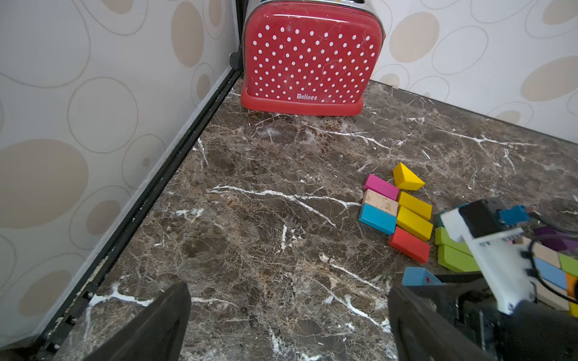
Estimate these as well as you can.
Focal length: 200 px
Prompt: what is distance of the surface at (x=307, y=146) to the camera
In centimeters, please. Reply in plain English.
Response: Depth: 43.0 centimetres.

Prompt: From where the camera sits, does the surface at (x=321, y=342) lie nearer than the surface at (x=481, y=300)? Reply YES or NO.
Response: NO.

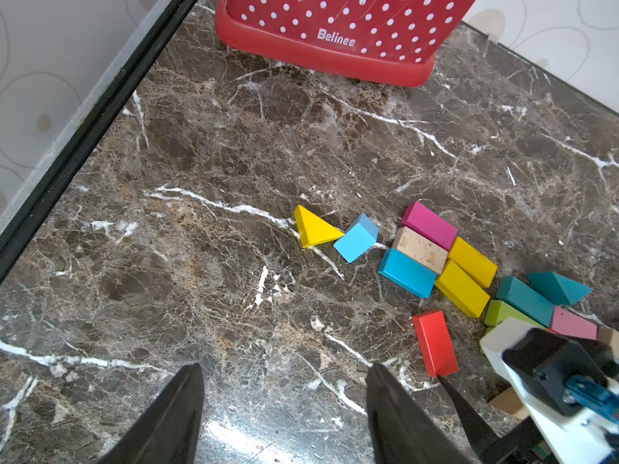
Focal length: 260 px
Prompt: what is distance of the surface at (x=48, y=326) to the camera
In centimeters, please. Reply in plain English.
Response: Depth: 22.0 centimetres.

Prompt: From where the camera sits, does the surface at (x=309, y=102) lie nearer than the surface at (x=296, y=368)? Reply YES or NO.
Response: NO.

